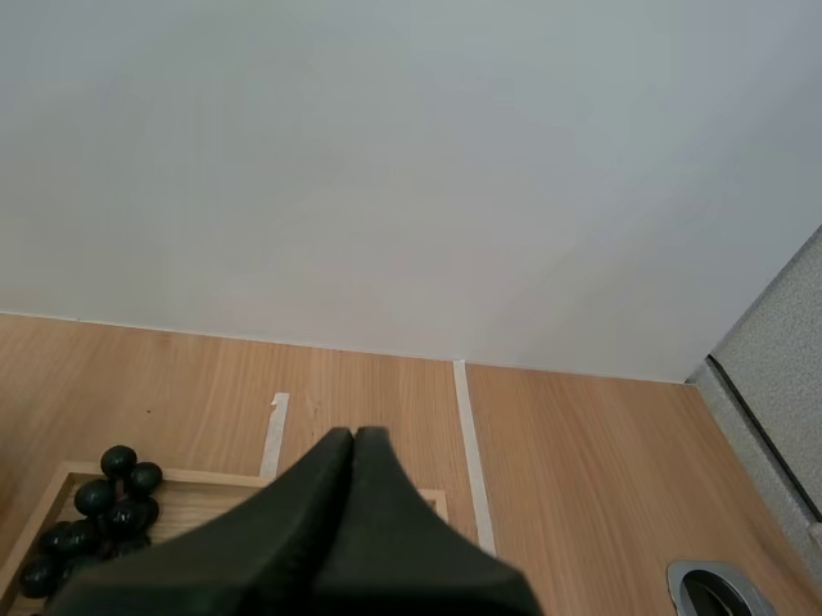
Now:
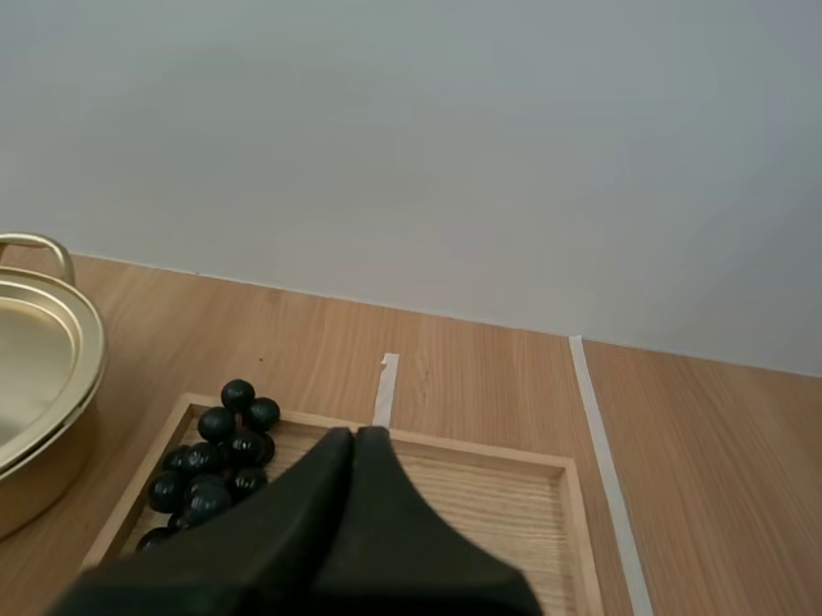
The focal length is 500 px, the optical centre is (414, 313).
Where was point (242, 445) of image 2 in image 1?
[120, 517]
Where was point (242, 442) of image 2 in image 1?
[120, 513]
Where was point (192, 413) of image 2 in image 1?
[71, 483]
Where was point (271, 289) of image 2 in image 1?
[160, 332]
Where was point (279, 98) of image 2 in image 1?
[145, 159]
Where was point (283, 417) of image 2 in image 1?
[167, 477]
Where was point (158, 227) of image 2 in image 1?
[31, 278]
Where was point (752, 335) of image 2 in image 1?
[611, 352]
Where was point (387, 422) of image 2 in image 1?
[275, 468]
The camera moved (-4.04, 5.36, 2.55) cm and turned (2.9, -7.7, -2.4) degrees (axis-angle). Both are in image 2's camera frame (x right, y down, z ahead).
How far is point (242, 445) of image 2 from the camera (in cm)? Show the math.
Same point in image 1: (120, 517)
Lens distortion: small
Without the rotation = (120, 517) rotated by (-2.9, 7.7, 2.4) degrees = (191, 522)
Shift in y = 522 - 445 = 77 px
Pixels from centre = 522 - 313 = 209 px
Depth = (focal length * move down - pixels from centre * move ahead) / shift = (500 * 5.36 - 209 * 2.55) / 77 = (2680 - 532.95) / 77 = 2147.05 / 77 = 27.9 cm
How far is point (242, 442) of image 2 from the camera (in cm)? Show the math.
Same point in image 1: (120, 513)
Lens distortion: small
Without the rotation = (120, 513) rotated by (-2.9, 7.7, 2.4) degrees = (191, 518)
Shift in y = 518 - 442 = 76 px
Pixels from centre = 518 - 313 = 205 px
Depth = (focal length * move down - pixels from centre * move ahead) / shift = (500 * 5.36 - 205 * 2.55) / 76 = (2680 - 522.75) / 76 = 2157.25 / 76 = 28.4 cm
